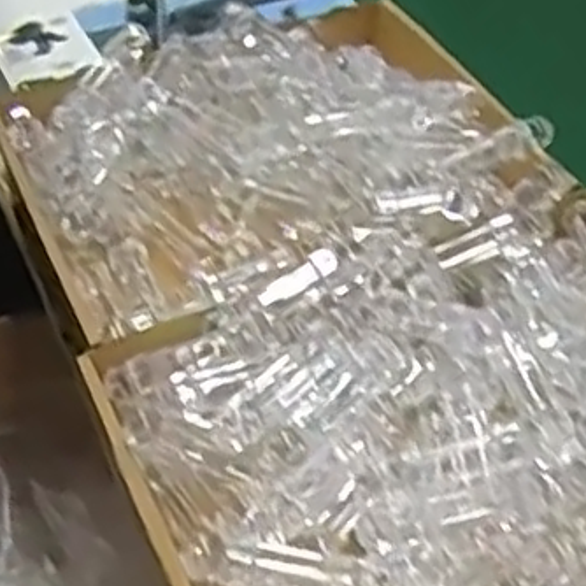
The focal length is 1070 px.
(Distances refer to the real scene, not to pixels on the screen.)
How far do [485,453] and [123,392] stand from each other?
186 millimetres

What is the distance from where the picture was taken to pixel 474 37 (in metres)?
1.31

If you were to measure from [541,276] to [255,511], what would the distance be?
0.21 meters

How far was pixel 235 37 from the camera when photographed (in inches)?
30.11

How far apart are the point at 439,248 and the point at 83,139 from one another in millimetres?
242

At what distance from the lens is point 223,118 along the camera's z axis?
0.75 meters

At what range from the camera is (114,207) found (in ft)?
2.25

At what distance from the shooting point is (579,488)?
0.48 m

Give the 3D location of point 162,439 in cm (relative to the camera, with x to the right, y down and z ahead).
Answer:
(-6.3, 7.0, 51.2)

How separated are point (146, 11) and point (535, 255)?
494mm

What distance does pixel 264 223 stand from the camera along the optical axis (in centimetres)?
70.7

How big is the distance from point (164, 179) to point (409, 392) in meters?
0.28

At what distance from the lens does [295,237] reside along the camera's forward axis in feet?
2.25

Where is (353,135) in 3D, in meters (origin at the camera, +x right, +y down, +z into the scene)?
(0.038, -0.097, 0.683)

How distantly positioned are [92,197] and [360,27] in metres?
0.26

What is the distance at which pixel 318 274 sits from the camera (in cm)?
58.0

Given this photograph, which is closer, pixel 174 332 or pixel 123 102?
pixel 174 332

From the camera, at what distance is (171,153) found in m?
0.73

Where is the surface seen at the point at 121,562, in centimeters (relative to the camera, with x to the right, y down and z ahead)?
(-12.2, 19.3, 75.8)
